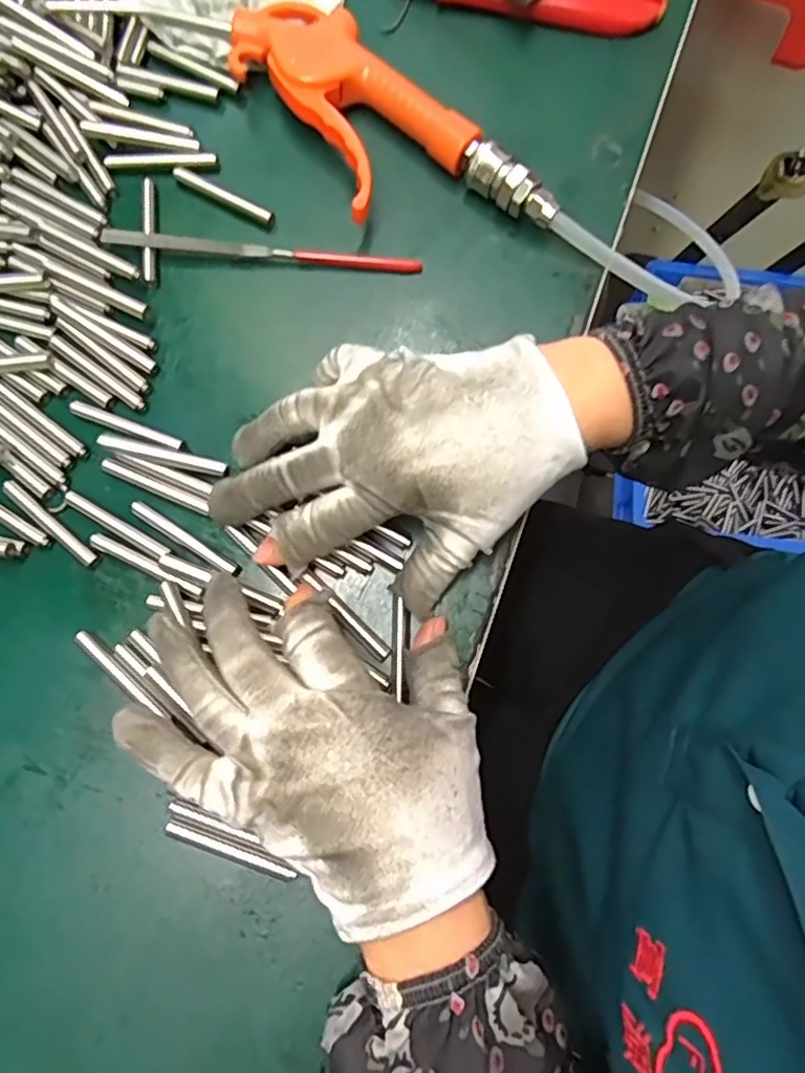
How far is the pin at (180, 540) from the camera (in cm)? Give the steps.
Edges: (131, 504), (236, 574)
Real size ≈ 5.9 cm
Size in pixels = √((236 - 131)² + (574 - 504)²) = 126 px
Focal length ≈ 640 px
Distance = focal length × real size / size in pixels = 640 × 5.9 / 126 = 30.0 cm
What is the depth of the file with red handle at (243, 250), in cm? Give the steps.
Edges: (100, 237), (421, 270)
Real size ≈ 16.5 cm
Size in pixels = √((421 - 100)² + (270 - 237)²) = 323 px
Distance = focal length × real size / size in pixels = 640 × 16.5 / 323 = 32.7 cm
